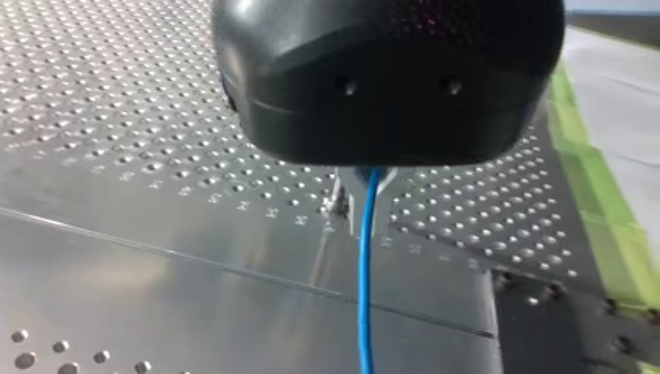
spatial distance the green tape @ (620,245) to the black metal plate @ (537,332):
13.7 cm
